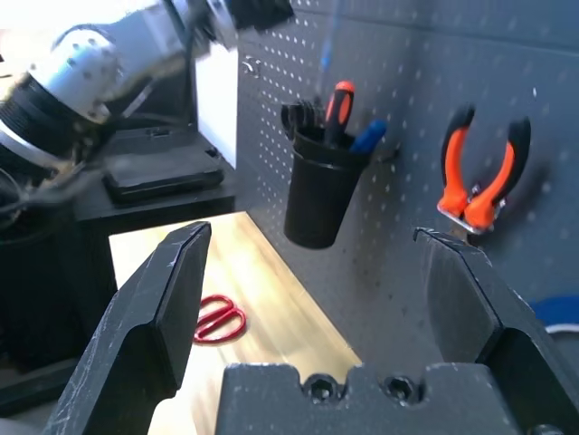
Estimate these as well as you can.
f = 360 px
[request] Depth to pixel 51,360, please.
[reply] about 107.8 cm
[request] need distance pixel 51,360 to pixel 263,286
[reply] about 86.4 cm
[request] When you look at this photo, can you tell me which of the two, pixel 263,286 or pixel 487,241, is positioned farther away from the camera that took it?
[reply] pixel 263,286
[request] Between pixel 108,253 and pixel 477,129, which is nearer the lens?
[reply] pixel 477,129
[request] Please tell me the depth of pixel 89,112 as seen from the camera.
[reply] about 27.5 cm
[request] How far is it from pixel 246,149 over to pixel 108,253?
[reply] about 53.2 cm
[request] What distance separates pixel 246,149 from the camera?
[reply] about 77.1 cm
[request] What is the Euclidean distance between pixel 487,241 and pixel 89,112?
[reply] about 34.0 cm
